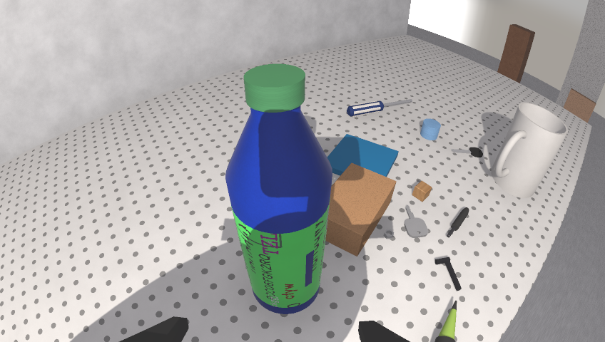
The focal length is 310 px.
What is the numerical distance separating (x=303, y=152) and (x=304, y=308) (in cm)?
16.4

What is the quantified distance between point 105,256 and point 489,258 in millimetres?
428

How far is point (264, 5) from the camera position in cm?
62.0

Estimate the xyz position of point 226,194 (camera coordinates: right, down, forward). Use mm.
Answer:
(-93, 28, 364)

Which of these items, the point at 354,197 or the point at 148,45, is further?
the point at 148,45

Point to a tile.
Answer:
(362, 156)

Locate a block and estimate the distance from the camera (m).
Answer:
[422,191], 0.348 m

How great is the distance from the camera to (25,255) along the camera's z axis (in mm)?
267

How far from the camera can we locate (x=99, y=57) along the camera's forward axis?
0.464 meters

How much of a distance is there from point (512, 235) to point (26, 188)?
0.716 metres

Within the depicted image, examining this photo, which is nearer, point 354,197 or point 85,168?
point 354,197

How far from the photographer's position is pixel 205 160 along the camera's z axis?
412 mm

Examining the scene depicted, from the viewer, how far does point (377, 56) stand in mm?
749

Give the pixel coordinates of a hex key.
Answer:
(450, 271)

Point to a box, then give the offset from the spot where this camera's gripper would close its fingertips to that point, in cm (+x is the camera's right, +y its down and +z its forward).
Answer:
[357, 207], offset (6.4, -1.1, 21.6)

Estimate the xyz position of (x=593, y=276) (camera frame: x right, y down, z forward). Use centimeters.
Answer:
(164.3, 59.9, 109.3)

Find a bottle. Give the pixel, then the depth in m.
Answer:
[280,191], 0.156 m

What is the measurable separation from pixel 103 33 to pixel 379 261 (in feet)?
1.925

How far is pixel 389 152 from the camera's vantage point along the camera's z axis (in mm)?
416

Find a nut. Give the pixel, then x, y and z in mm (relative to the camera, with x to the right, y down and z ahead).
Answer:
(388,236), at (91, 69, 311)

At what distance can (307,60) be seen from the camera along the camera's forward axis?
0.710m

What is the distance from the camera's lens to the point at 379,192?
316mm
